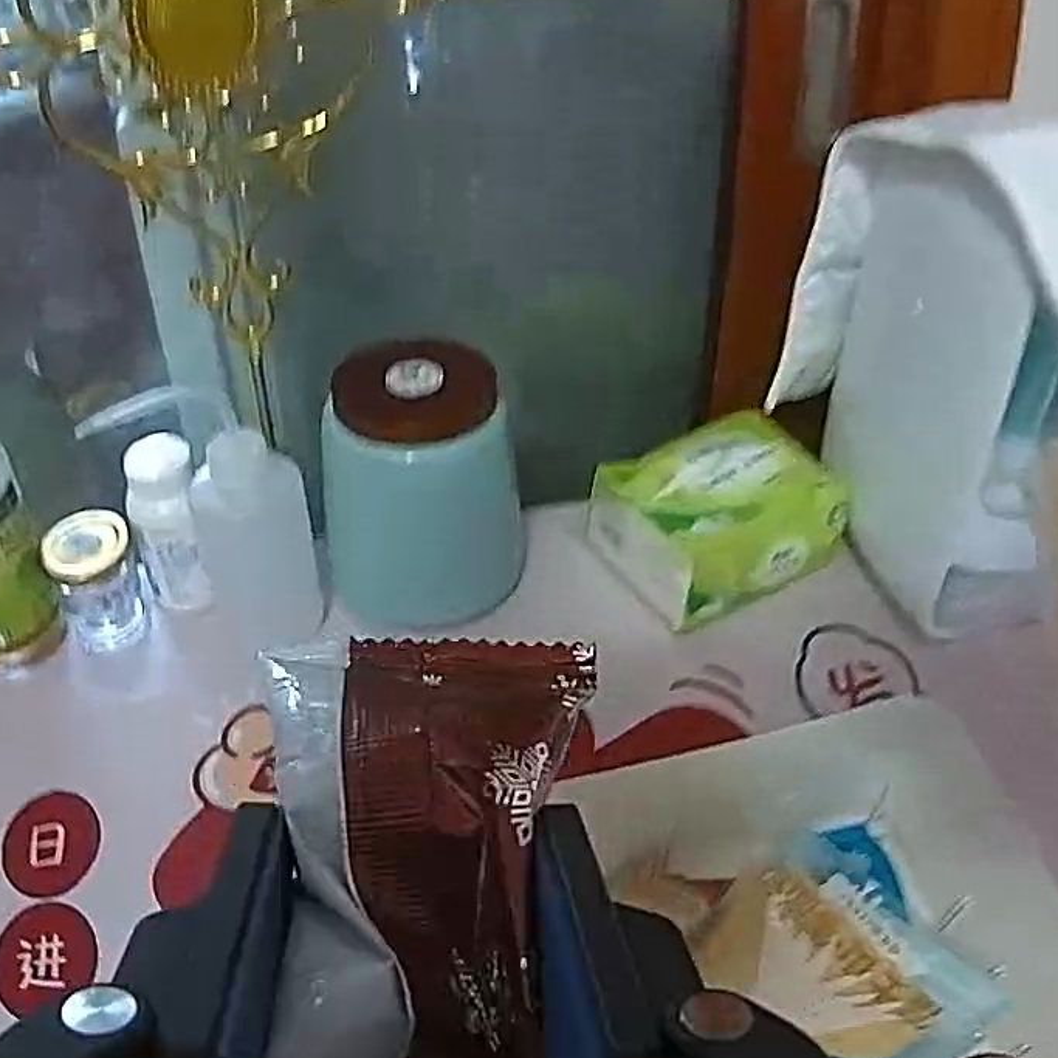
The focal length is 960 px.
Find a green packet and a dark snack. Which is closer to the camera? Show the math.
Green packet: pixel (727, 513), depth ≈ 50.2 cm
Dark snack: pixel (453, 730), depth ≈ 12.4 cm
Comparison: 12.4 < 50.2
Answer: dark snack
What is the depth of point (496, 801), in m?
0.117
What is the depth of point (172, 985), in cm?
8.5
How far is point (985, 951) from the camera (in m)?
0.338
